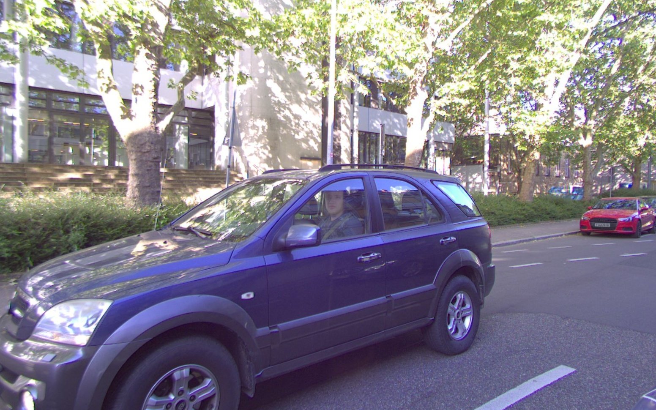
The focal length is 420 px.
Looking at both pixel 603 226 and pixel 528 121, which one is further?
pixel 528 121

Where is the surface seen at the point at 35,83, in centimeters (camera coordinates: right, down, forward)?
(-1218, -487, 1701)

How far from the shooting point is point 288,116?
1959 centimetres

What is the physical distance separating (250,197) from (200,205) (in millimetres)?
794

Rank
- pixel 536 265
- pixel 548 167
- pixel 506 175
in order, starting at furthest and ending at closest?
pixel 548 167 > pixel 506 175 > pixel 536 265

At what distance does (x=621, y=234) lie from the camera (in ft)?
50.8

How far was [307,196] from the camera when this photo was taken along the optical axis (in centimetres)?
301

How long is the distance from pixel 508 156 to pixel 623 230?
36.9 metres

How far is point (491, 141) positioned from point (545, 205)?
2430cm

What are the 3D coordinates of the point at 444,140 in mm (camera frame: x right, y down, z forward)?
(10067, -5369, 36535)

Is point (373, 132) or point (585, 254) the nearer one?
point (585, 254)

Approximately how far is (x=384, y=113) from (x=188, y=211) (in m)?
28.7

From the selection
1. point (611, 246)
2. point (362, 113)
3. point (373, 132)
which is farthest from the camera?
point (373, 132)

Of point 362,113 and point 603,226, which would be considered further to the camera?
point 362,113

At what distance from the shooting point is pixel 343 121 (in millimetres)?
21917

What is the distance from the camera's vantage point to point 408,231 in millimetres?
3591

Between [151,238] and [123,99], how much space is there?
6976 millimetres

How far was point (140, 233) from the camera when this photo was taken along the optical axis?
10.6 feet

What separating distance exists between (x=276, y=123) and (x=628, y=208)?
14239mm

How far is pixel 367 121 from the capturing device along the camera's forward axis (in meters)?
30.0

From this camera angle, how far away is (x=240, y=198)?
10.7 feet

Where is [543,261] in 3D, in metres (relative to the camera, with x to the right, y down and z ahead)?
(4.74, 1.18, 9.41)

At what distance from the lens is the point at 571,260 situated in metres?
9.56
